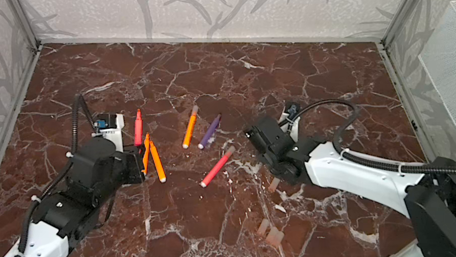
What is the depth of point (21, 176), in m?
0.938
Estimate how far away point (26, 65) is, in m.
1.239
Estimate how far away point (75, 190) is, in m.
0.615
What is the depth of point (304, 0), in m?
1.166
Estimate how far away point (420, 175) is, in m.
0.487
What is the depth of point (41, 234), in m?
0.541
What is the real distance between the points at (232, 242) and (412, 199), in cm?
47.9
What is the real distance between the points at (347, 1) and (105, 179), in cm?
92.4
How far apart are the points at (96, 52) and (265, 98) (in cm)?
56.4
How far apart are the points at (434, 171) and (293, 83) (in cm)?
64.0
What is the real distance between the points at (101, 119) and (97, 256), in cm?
33.3
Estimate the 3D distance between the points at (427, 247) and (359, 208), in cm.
43.2
